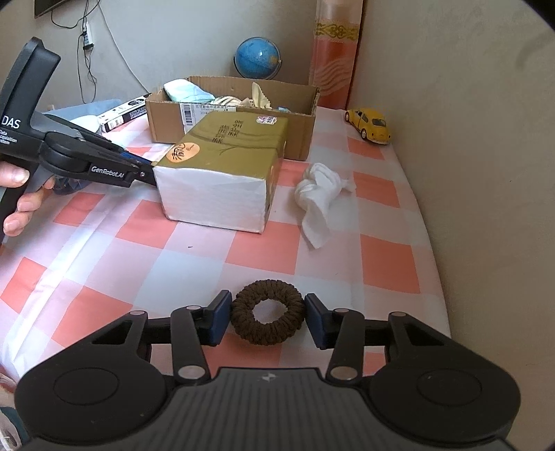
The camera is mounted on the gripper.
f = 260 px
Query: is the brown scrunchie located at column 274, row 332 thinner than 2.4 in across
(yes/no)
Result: Yes
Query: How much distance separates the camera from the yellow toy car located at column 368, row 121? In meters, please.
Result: 0.371 m
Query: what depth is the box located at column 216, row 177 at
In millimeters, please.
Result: 188 mm
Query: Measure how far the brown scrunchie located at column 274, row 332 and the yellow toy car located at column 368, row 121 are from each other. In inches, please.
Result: 14.9 in
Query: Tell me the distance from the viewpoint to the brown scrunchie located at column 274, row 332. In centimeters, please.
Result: 12.6 cm
